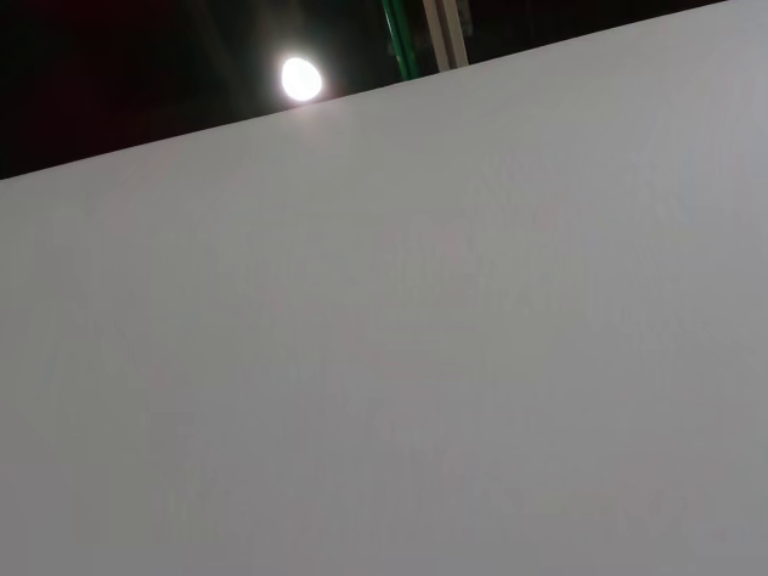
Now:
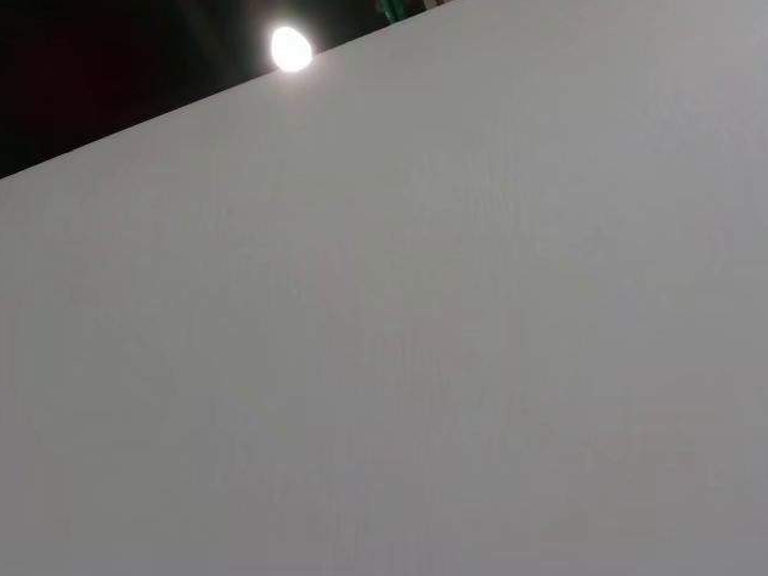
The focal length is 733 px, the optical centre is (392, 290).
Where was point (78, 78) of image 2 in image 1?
[88, 80]
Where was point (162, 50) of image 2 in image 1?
[175, 64]
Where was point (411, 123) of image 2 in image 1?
[404, 182]
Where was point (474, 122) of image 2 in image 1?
[464, 190]
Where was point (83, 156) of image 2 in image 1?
[83, 169]
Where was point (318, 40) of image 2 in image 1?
[329, 72]
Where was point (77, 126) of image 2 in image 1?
[80, 127]
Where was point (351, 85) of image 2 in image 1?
[352, 136]
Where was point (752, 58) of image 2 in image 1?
[731, 167]
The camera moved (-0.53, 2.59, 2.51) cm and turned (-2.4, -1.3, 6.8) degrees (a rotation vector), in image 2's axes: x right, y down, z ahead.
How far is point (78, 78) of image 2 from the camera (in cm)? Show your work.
Same point in image 1: (88, 80)
Lens distortion: small
With the camera's turn undone = (88, 80) rotated by (2.4, 1.3, -6.8) degrees = (79, 85)
Shift in y = 85 - 78 = 7 px, too small to triangulate
Depth ≈ 347.3 cm
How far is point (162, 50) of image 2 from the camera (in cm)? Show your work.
Same point in image 1: (175, 64)
Lens distortion: small
With the camera's turn undone = (175, 64) rotated by (2.4, 1.3, -6.8) degrees = (163, 58)
Shift in y = 58 - 50 = 8 px, too small to triangulate
Depth ≈ 341.6 cm
